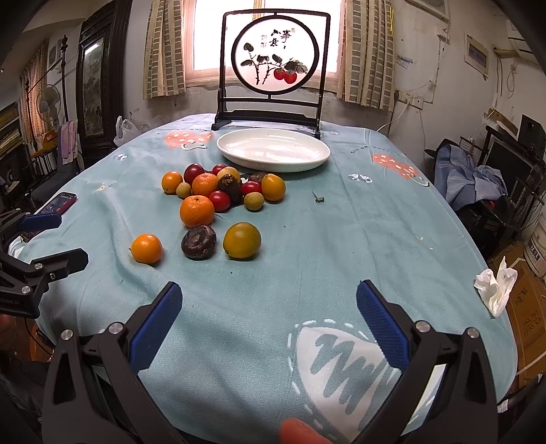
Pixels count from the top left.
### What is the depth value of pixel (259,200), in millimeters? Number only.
291

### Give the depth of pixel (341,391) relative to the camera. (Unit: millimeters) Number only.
109

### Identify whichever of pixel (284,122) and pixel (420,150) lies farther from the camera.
pixel (420,150)

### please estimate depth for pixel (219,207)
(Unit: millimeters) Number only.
284

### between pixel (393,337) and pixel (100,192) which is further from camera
pixel (100,192)

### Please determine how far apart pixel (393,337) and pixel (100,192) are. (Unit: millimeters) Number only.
474

